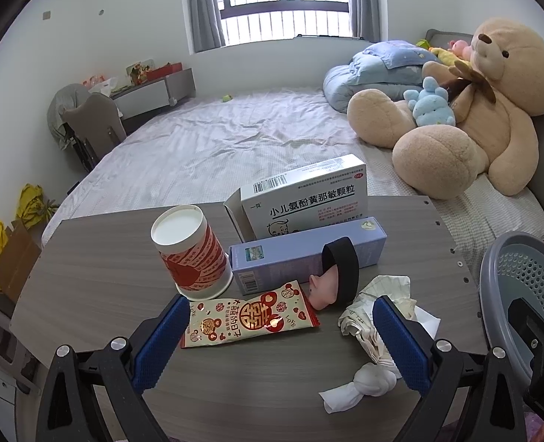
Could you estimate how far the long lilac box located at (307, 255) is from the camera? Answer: 0.197 metres
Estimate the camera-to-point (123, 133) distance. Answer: 1.149 metres
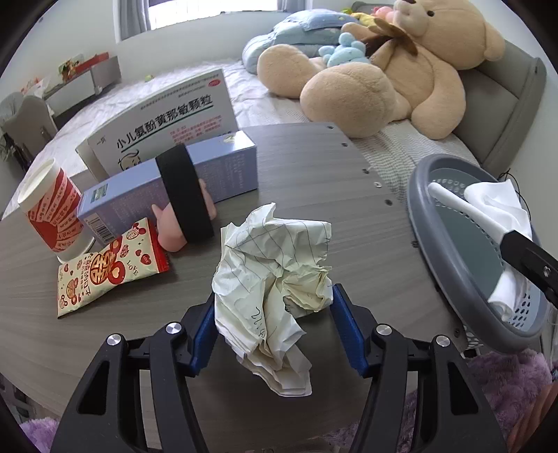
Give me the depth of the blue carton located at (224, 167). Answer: 0.148 metres
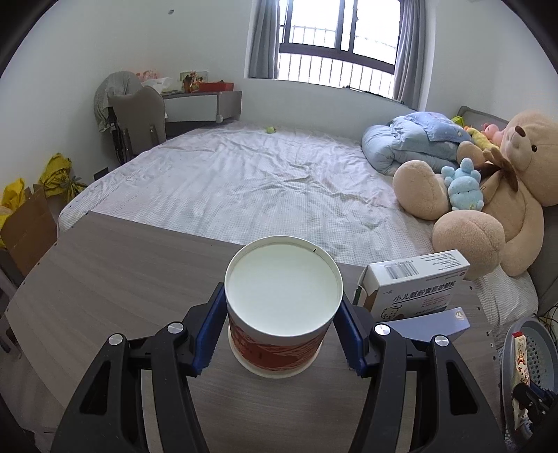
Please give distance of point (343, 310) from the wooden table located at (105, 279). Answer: 0.296 metres
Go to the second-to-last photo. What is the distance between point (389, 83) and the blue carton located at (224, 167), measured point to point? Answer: 0.390 metres
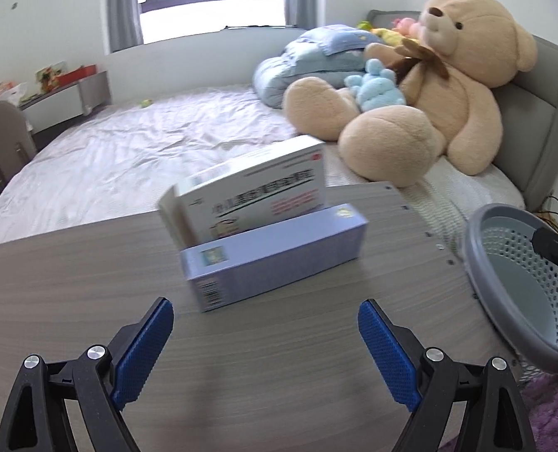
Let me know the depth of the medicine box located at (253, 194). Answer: 0.198 metres
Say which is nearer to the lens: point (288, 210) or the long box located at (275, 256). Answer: the long box located at (275, 256)
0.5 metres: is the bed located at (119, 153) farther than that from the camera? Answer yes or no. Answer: yes
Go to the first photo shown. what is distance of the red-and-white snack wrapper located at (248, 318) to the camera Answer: 0.185 metres
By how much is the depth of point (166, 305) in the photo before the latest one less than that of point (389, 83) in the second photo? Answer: 0.095 metres
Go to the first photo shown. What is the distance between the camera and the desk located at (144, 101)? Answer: 1.174 metres
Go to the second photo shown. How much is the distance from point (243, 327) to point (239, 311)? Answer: 0.007 metres
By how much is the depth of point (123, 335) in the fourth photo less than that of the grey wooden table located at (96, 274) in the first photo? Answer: 0.183 metres
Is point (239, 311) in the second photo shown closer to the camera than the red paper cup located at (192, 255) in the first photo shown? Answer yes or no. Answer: yes
